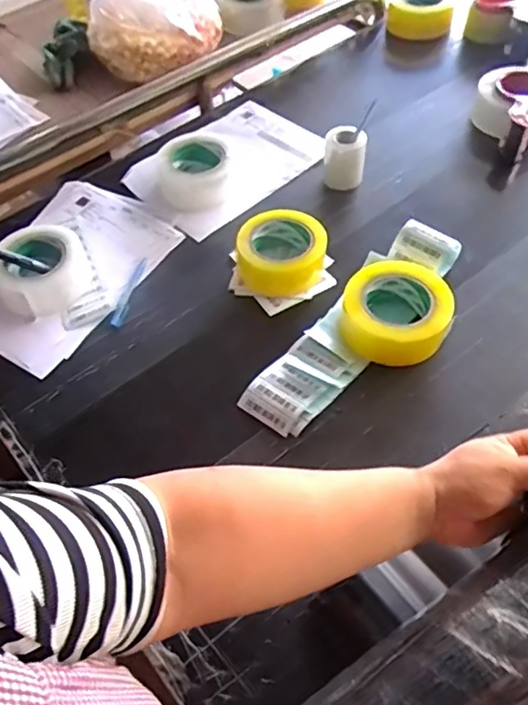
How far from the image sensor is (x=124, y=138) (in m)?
0.978

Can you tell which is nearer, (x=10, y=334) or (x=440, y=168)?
(x=10, y=334)

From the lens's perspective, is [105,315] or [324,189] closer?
[105,315]

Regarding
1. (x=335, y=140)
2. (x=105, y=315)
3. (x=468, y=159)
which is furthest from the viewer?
(x=468, y=159)

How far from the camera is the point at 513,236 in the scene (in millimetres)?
813

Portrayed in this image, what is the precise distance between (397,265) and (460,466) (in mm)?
348

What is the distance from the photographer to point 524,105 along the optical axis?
910 mm

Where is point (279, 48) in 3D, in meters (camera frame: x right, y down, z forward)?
(0.025, -0.537, 1.079)

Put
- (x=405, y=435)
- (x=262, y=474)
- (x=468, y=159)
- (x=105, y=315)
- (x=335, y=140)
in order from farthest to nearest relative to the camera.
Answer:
(x=468, y=159) → (x=335, y=140) → (x=105, y=315) → (x=405, y=435) → (x=262, y=474)

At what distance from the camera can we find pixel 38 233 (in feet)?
2.572

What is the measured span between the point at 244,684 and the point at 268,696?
2.3 cm

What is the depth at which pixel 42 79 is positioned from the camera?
1.030 metres

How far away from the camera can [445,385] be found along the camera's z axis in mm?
666

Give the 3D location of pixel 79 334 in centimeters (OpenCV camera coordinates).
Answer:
(-24.2, -2.2, 73.7)

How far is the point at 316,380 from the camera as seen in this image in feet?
2.146

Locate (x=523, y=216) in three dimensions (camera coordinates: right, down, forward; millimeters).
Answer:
(366, -188, 844)

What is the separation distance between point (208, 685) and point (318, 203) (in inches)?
25.96

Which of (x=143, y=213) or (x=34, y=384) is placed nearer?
(x=34, y=384)

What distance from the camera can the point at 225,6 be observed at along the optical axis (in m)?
1.049

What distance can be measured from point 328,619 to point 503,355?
0.379 metres

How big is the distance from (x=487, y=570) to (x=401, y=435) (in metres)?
0.224

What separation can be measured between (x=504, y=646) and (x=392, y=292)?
0.435m

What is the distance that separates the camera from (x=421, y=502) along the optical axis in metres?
0.416
